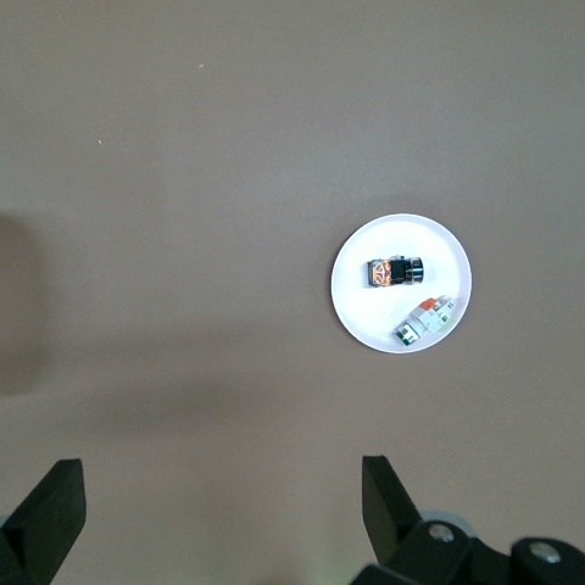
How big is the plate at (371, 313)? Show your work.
Physical size ≈ 18.4 cm
Edges: (401, 213), (401, 352)
Apparent size = 352 - 213 = 139 px
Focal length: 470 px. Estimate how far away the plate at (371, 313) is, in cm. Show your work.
Depth = focal length * physical size / apparent size = 470 * 18.4 / 139 = 62.2 cm
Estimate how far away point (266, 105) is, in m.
0.615
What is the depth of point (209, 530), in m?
0.676
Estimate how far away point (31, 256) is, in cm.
64.1
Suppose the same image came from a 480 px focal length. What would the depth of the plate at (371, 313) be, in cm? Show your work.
Depth = focal length * physical size / apparent size = 480 * 18.4 / 139 = 63.5 cm
